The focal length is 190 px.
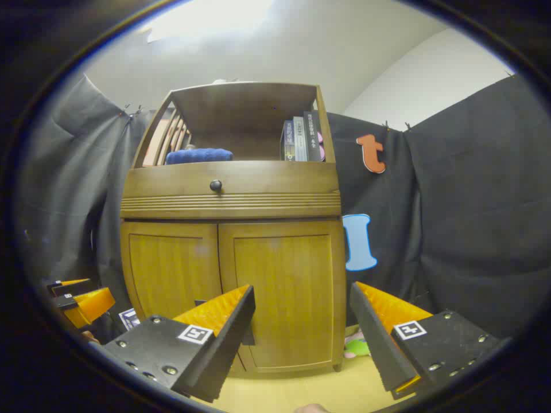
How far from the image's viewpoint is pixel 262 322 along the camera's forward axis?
0.319 meters

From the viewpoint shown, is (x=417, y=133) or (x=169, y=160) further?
(x=417, y=133)

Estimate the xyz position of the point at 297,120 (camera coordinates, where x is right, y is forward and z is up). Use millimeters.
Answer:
(68, 595, 351)

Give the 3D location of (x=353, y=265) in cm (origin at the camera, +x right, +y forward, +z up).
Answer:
(35.4, 75.7, -31.1)

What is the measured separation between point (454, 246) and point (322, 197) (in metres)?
0.845

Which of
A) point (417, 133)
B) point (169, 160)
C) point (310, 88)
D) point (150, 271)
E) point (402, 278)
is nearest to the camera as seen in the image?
point (150, 271)

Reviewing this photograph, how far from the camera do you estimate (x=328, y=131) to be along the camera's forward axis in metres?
0.488

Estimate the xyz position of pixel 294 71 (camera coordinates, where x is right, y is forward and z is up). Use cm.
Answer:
(14.6, 157.3, 177.0)

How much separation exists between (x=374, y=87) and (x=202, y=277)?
2403mm

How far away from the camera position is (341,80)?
1.640 meters

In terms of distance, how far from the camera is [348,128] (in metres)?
0.947

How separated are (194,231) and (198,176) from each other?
133mm

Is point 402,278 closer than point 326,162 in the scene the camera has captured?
No

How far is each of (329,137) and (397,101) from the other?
1.407m

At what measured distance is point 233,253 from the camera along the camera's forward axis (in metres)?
0.351

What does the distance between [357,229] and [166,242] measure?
77.5cm

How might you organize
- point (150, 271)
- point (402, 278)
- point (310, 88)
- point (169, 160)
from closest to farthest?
point (150, 271)
point (169, 160)
point (310, 88)
point (402, 278)

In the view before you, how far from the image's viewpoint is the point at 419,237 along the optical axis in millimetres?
788

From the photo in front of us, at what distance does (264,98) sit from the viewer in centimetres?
61.1

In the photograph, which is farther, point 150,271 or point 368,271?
point 368,271

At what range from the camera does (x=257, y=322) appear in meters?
0.319

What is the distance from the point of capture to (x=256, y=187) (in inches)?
15.08

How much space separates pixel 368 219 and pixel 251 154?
667mm
